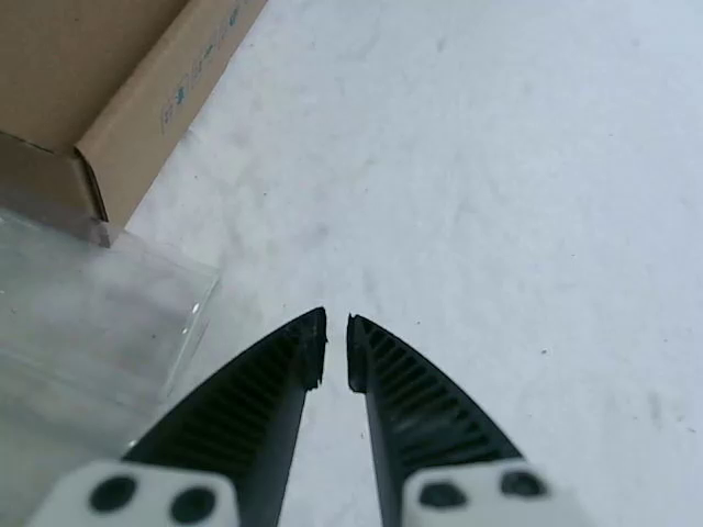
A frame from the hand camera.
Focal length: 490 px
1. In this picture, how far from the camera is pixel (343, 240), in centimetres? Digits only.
21.7
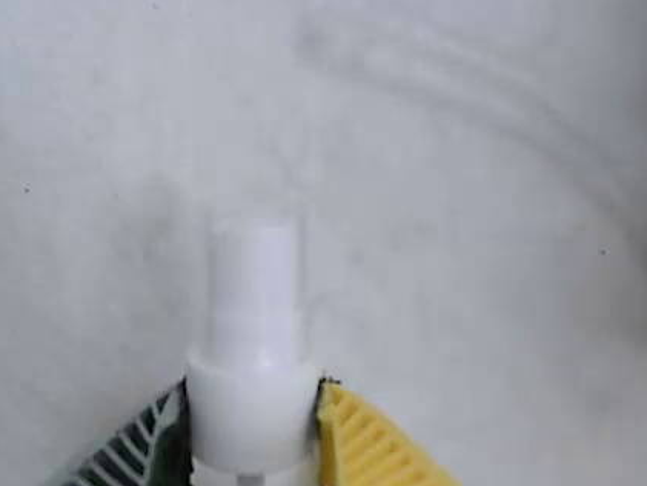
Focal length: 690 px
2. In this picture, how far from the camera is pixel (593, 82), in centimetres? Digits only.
18.0
